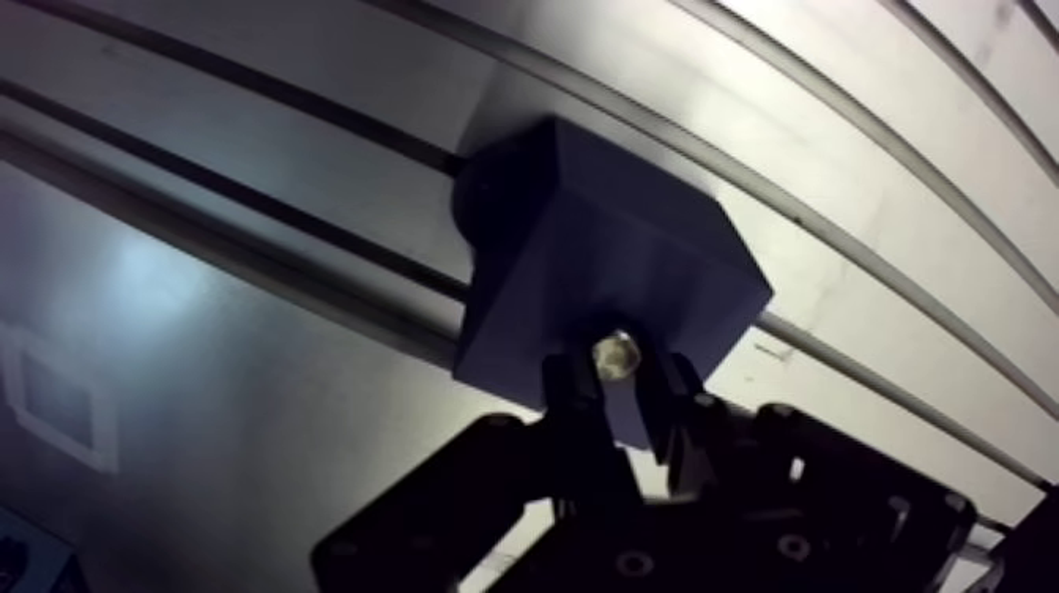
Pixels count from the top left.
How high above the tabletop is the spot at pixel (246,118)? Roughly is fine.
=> Approx. 0 centimeters.
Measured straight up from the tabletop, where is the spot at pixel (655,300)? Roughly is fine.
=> Approx. 7 centimeters.
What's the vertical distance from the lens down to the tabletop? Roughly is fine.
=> Approx. 23 centimeters.
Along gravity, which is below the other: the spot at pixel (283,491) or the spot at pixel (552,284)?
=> The spot at pixel (283,491).
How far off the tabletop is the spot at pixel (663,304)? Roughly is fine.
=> Approx. 7 centimeters.
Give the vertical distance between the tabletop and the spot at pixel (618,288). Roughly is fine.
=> Approx. 7 centimeters.
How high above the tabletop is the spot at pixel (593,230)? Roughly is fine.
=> Approx. 7 centimeters.
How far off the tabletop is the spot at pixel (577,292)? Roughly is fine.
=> Approx. 7 centimeters.
